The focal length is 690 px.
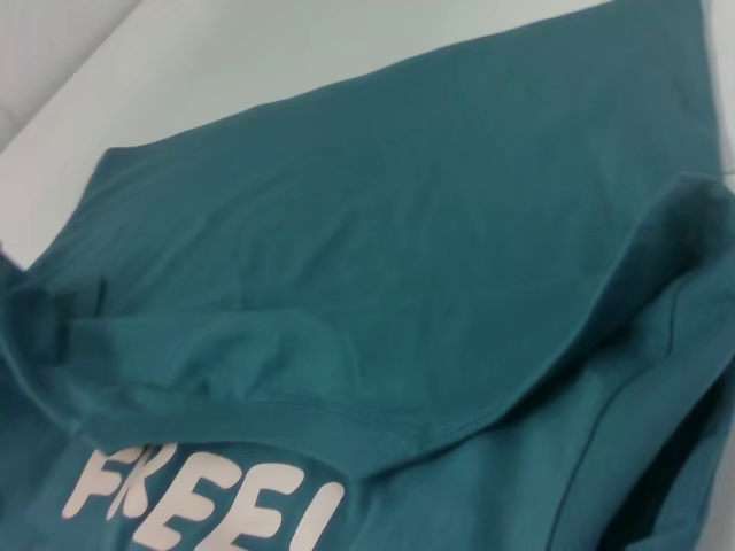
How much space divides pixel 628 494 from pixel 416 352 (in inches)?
4.73

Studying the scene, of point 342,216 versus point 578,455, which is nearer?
point 578,455

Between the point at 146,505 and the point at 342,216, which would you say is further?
the point at 342,216

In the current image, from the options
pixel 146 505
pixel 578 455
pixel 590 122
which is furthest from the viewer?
pixel 590 122

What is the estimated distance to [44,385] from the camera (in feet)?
1.438

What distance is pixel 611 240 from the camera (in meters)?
0.337

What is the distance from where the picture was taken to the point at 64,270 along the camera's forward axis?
568 millimetres

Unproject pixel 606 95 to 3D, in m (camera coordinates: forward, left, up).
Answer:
(0.414, -0.138, 0.108)

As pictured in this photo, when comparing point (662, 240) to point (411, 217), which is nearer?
point (662, 240)

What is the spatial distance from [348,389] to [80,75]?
2.569 feet

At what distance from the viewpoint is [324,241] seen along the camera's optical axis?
1.442ft

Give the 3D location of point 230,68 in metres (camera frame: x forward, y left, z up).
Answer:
(0.717, 0.147, 0.215)

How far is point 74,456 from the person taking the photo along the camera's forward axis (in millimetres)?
403

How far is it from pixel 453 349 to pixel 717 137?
17.3cm

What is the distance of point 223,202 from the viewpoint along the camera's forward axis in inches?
20.97

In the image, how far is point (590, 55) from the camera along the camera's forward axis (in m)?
0.449

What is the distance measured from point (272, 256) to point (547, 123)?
191 millimetres

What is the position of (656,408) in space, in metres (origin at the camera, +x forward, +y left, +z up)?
(0.263, -0.106, -0.049)

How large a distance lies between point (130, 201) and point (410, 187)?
0.286 metres

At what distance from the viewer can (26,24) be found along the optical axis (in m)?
0.904

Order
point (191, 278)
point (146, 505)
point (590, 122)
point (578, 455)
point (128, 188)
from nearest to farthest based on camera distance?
point (578, 455) → point (146, 505) → point (590, 122) → point (191, 278) → point (128, 188)

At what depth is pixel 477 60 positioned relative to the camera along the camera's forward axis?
50.9cm

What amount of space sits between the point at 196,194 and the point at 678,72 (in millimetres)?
357
